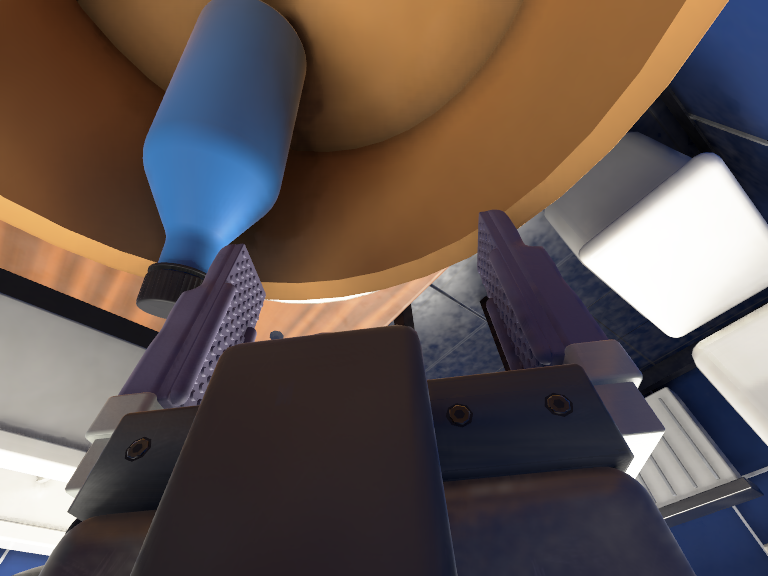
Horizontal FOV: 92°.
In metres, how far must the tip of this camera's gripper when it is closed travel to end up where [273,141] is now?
0.094

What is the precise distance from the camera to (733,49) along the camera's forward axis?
697 millimetres

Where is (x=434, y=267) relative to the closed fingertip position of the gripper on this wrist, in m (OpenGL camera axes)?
(0.034, -0.003, -0.036)

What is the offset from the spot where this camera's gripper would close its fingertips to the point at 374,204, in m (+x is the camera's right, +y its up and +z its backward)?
(0.002, 0.042, -0.090)

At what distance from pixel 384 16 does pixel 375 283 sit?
181 mm

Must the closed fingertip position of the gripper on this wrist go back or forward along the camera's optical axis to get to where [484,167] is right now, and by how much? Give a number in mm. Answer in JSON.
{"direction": "forward", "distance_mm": 45}

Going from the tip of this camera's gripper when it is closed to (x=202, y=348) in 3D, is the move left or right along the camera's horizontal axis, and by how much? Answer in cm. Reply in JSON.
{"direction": "left", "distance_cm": 4.4}

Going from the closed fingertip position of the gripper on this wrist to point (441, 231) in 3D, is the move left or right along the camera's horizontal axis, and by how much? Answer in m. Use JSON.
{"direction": "right", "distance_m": 0.039}

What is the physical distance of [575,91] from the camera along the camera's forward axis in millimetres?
160

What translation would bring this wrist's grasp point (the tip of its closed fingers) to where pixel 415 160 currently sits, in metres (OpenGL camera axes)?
(0.030, 0.077, -0.105)

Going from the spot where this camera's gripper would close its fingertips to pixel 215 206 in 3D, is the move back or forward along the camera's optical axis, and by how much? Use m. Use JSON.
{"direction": "forward", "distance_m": 0.022}

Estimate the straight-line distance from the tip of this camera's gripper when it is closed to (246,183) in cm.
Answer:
7.8

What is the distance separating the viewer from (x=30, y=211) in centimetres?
17.3

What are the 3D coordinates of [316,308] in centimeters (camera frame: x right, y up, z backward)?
(-9.3, -2.8, -50.7)

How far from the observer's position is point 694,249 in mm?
846

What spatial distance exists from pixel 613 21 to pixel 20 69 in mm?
286

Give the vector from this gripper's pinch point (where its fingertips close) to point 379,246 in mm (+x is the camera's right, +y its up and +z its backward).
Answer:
(5, 11, -59)

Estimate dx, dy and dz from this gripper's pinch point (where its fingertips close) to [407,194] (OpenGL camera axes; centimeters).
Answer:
(2.3, 4.7, -8.2)

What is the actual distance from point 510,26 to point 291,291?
226 millimetres

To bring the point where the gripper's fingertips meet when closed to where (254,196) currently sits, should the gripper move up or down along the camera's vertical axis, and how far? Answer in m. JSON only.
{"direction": "up", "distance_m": 0.034}
